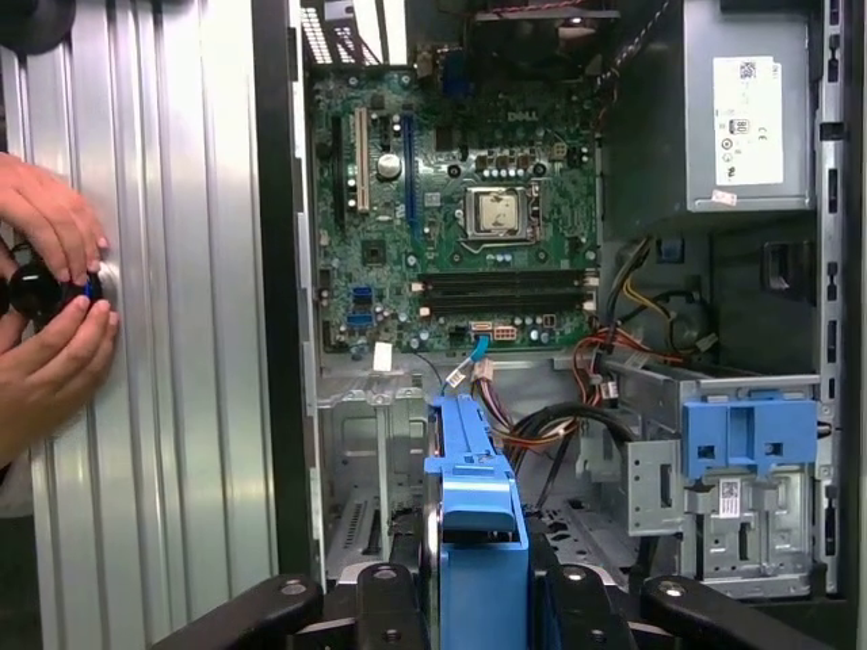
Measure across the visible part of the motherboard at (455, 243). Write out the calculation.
Real size ≈ 21.8 cm
Edge pixels: (452, 97), (458, 350)
Size in the image = √((458 − 452)² + (350 − 97)²) = 253 px
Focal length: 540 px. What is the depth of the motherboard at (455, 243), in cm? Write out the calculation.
Depth = focal length × real size / size in the image = 540 × 21.8 / 253 = 46.5 cm
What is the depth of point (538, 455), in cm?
49.0
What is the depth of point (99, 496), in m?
0.488
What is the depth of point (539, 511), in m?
0.480
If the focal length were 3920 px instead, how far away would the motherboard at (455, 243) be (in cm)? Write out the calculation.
Depth = focal length × real size / size in the image = 3920 × 21.8 / 253 = 337.8 cm
